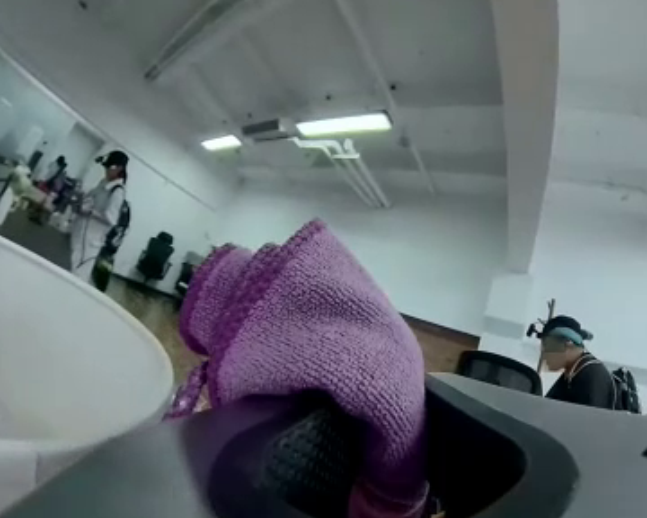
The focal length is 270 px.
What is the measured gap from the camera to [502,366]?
744mm

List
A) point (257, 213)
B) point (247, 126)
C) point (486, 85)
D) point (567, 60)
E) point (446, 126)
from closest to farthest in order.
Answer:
point (567, 60) → point (486, 85) → point (446, 126) → point (247, 126) → point (257, 213)

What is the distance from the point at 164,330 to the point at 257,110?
3.620m

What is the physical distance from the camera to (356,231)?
3971 mm

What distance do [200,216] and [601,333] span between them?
23.457 ft

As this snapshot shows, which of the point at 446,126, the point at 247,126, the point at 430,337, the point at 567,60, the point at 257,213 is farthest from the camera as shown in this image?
the point at 257,213

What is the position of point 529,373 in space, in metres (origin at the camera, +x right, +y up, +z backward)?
(0.610, -0.371, -0.652)

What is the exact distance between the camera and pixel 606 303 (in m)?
1.804

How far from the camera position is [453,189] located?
10.786ft

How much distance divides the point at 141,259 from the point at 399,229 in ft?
16.149

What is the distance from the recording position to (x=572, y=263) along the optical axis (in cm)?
211.2

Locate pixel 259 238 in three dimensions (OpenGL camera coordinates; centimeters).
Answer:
(-121.3, 38.3, -521.5)

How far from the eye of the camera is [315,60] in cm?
269.3

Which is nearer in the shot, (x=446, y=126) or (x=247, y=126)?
(x=446, y=126)

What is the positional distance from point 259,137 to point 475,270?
3.291m

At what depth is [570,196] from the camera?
2.237 m

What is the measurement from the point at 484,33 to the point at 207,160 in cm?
581.6

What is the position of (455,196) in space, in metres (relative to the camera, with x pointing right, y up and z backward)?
(1.747, 0.832, -3.268)

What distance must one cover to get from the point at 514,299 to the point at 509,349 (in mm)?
528

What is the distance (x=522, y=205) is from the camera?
4.595 ft

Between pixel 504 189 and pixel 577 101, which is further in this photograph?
pixel 504 189

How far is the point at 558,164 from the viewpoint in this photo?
2100 millimetres

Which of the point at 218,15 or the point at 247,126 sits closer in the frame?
the point at 218,15
